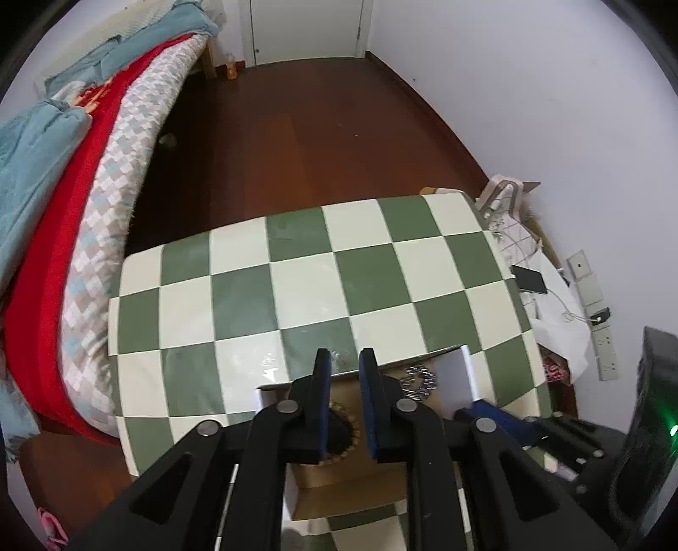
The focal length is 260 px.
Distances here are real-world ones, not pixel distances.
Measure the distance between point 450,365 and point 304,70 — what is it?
1.953 metres

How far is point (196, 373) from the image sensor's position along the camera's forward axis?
242 mm

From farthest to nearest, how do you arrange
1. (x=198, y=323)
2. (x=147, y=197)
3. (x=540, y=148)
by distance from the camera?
(x=147, y=197), (x=540, y=148), (x=198, y=323)

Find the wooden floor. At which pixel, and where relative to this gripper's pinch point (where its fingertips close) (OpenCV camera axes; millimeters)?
(317,127), offset (-110, -786, 921)

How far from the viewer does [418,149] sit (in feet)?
3.470

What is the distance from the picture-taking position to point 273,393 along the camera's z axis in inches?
8.21

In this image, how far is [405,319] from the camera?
0.284m

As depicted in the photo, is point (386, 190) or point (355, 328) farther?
point (386, 190)

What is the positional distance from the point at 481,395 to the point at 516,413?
6.9 cm

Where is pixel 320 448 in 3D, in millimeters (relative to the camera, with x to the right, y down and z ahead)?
(-6, 45, 63)

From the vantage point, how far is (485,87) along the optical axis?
694mm

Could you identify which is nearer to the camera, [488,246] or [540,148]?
[488,246]

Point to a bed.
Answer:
(106, 170)

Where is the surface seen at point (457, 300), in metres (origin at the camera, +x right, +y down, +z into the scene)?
(0.143, 0.016, 0.298)

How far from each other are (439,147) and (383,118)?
32.5 centimetres

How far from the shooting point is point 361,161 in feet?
3.221

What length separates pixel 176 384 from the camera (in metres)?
0.233

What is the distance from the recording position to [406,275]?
304mm

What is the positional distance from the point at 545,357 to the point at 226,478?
31.94 inches
